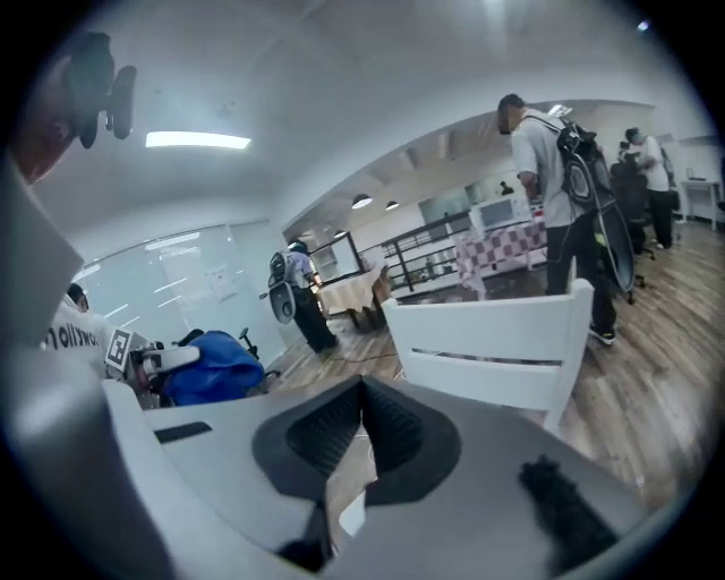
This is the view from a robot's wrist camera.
Operator: I'm trying to figure out if pixel (317, 320) or pixel (263, 259) is closer to the camera. Which?
Robot: pixel (317, 320)
Operator: distance from pixel (511, 282) to pixel (317, 320)? In feet, please. Digits only.
Robot: 8.1
Operator: So how far away from us is pixel (411, 297) in this picture? In feet, please. Digits only.
Robot: 8.8
Operator: Which of pixel (327, 171) or pixel (373, 249) is the shorter distance from the camera?
Robot: pixel (373, 249)
Operator: Depth reading at pixel (317, 276)? In feet, please. Digits only.
Robot: 7.6
Operator: Estimate the distance between the camera and pixel (511, 282). In feet, please. Digits only.
Robot: 5.6
